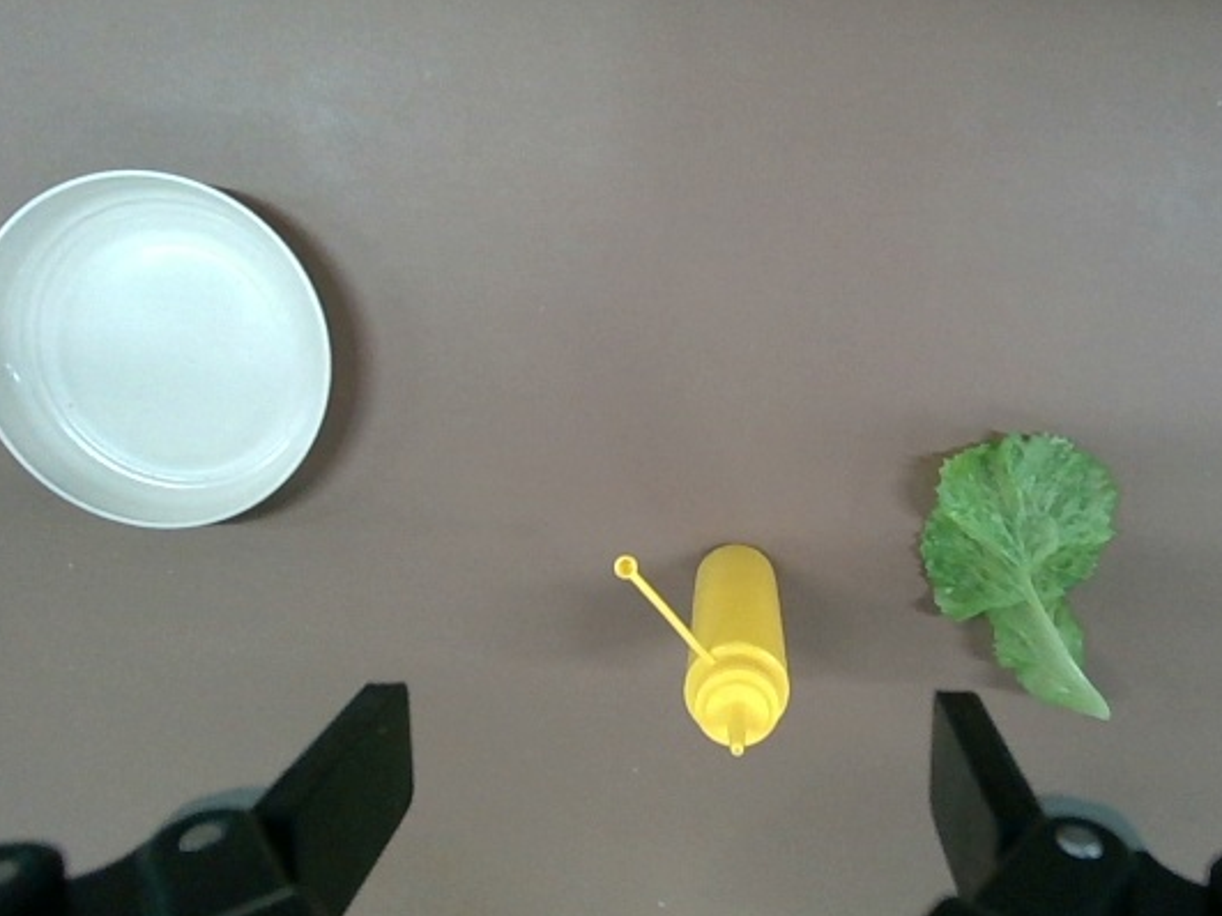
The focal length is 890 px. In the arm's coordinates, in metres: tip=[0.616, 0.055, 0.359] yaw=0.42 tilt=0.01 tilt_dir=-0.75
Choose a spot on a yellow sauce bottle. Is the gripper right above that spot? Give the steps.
Yellow sauce bottle: at (739, 687)
Spot straight below the gripper: (710, 411)
Error right in the image ≈ 0.014 m
Error up in the image ≈ -0.099 m
Image right, in the arm's axes = (cos(yaw), sin(yaw)) = (cos(0.42), sin(0.42)) = (0.913, 0.408)
Image up, in the arm's axes = (-sin(yaw), cos(yaw)) = (-0.408, 0.913)
Move = error right · image right + error up · image up = 0.014 · (0.913, 0.408) + (-0.099) · (-0.408, 0.913) = (0.053, -0.085) m
New position = tip + move = (0.616, 0.055) + (0.053, -0.085) = (0.669, -0.030) m
Length of the move = √(0.053² + (-0.085)²) = 0.100 m
Lined up (within 0.02 m)? 0.100 ≥ 0.02, so no
